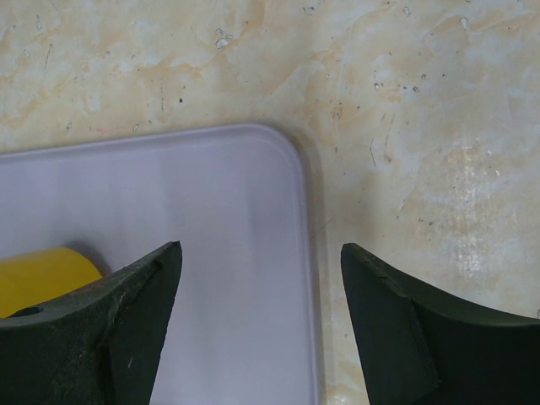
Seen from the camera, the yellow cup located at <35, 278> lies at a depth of twenty centimetres.
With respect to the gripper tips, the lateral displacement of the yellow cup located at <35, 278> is fourteen centimetres to the left.
